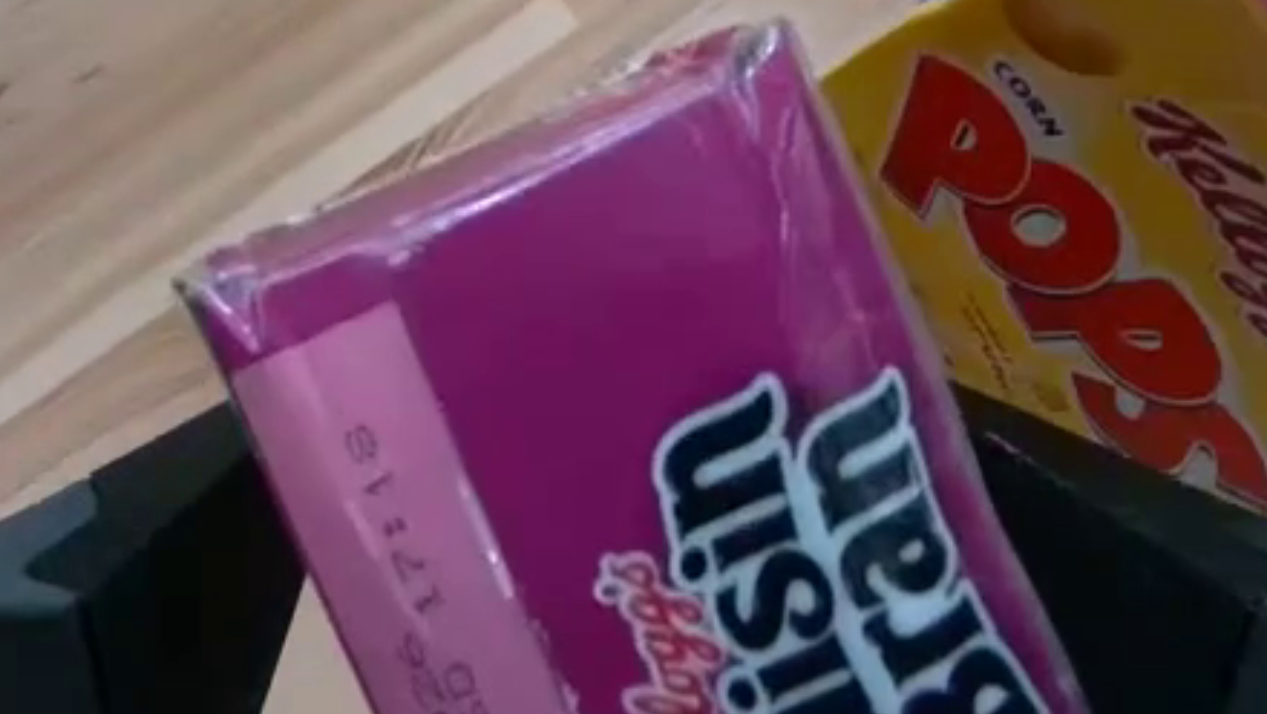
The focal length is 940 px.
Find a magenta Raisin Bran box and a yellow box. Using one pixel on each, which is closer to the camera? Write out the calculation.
Magenta Raisin Bran box: at (577, 364), depth ≈ 5.6 cm
Yellow box: at (1141, 119), depth ≈ 8.5 cm
Comparison: 5.6 < 8.5
Closer: magenta Raisin Bran box
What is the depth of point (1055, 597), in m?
0.073
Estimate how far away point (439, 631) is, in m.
0.055
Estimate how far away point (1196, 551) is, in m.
0.064
